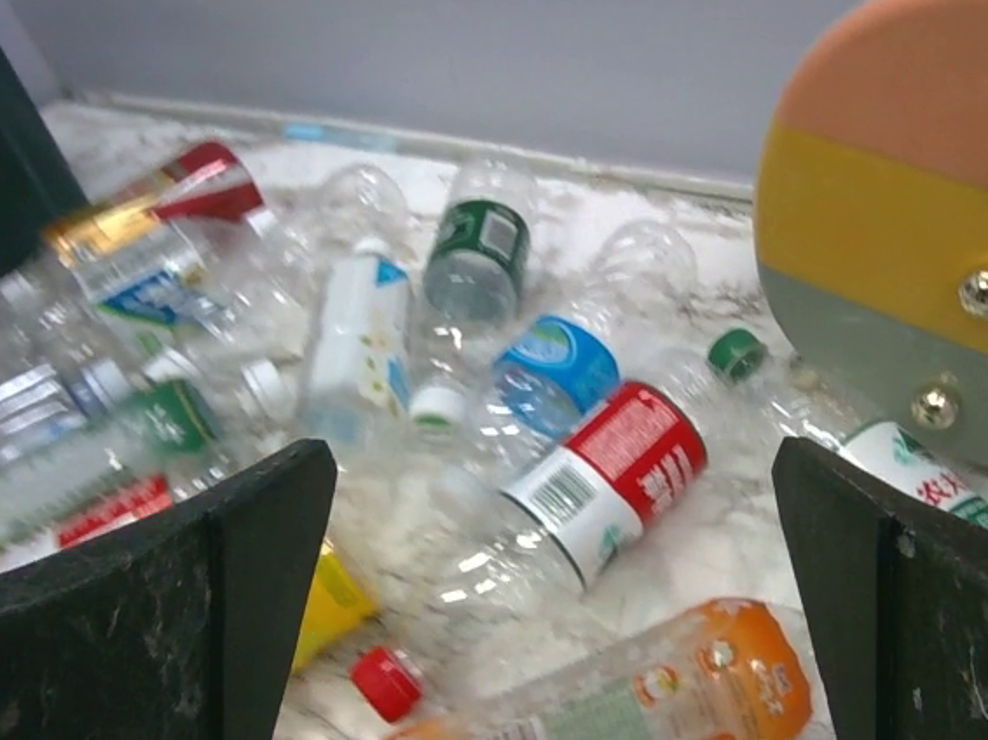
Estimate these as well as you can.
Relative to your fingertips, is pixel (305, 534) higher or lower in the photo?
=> lower
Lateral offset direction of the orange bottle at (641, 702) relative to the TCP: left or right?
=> right
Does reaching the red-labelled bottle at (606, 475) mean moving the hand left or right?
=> right
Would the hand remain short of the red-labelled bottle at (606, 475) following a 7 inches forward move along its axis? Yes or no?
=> no
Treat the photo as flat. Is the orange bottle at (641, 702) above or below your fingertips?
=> below
